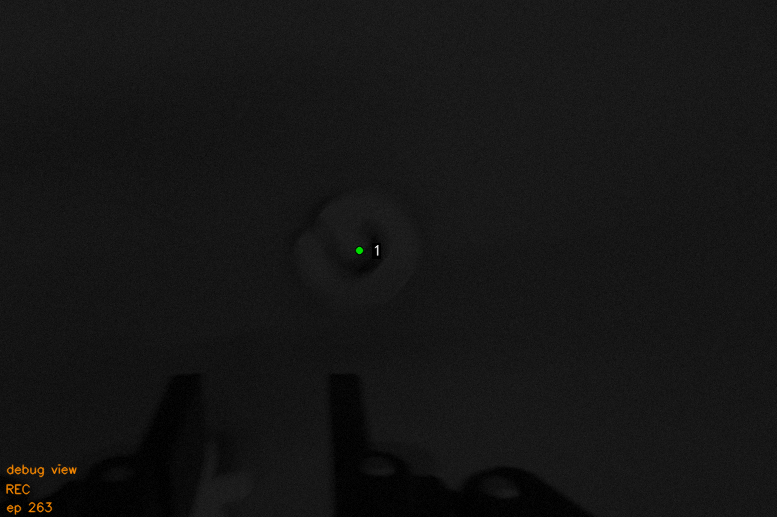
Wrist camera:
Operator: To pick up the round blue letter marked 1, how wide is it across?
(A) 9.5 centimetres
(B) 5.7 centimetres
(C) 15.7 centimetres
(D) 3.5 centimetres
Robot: (D)
